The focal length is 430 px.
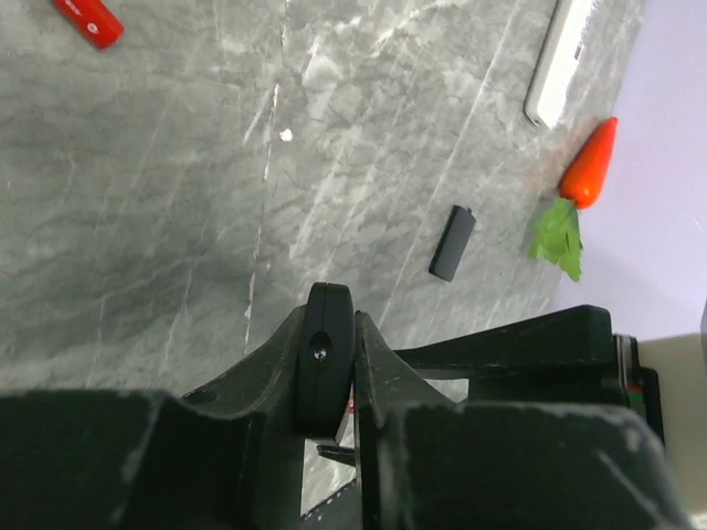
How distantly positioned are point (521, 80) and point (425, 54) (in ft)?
0.482

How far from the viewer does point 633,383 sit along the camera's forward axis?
0.152 m

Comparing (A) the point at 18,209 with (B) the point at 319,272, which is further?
(B) the point at 319,272

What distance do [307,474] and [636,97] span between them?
66.7 cm

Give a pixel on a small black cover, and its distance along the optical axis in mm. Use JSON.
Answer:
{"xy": [452, 242], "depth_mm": 339}

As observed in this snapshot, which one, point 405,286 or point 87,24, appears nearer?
point 87,24

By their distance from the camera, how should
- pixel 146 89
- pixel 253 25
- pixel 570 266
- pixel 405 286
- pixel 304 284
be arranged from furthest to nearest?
pixel 570 266 > pixel 405 286 > pixel 304 284 > pixel 253 25 > pixel 146 89

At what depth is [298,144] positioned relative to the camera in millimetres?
200

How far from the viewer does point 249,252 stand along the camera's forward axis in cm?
19.7

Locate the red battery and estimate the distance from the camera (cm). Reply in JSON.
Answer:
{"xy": [91, 18], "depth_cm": 11.9}

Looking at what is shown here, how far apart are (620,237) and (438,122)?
506 mm

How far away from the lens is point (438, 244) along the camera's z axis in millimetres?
331

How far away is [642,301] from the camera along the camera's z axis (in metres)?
0.637

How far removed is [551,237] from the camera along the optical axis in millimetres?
478

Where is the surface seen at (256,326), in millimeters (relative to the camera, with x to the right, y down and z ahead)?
(-47, 29, 215)

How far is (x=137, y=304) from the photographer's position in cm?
16.5

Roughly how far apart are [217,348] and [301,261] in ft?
0.196

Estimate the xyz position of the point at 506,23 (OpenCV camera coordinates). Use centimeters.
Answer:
(11.1, -17.5, 30.7)

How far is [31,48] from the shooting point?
118 millimetres
